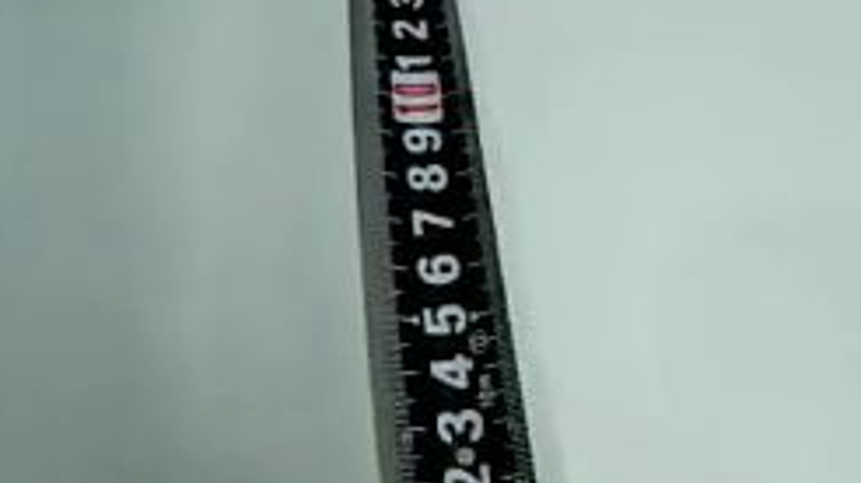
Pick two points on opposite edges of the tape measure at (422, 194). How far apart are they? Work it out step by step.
Actual size ≈ 2.6 cm
Edge pixels: (360, 205), (484, 184)
Size in pixels = √((484 - 360)² + (205 - 184)²) = 126 px
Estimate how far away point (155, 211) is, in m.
0.154
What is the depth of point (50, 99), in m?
0.169
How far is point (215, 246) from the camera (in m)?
0.150
